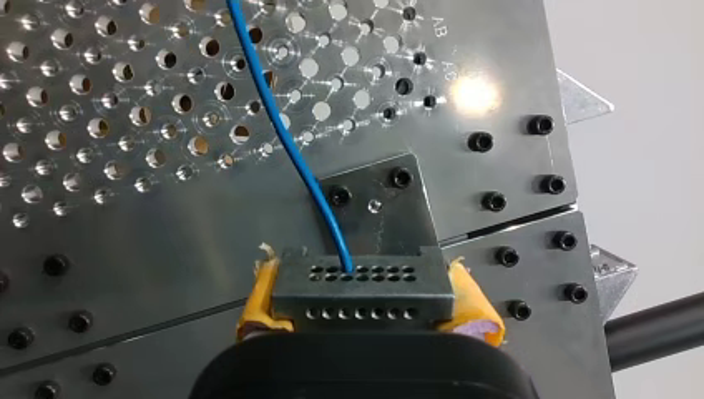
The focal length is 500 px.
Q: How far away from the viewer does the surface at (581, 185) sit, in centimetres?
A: Around 29.0 cm.
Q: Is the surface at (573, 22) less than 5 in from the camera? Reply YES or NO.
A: NO
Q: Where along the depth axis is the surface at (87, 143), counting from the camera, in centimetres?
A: That's 22.9 cm.
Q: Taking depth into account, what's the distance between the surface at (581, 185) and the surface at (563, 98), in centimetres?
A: 6.0 cm or so.
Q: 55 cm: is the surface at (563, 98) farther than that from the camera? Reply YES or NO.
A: NO
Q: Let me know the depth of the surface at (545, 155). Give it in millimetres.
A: Depth: 246 mm.
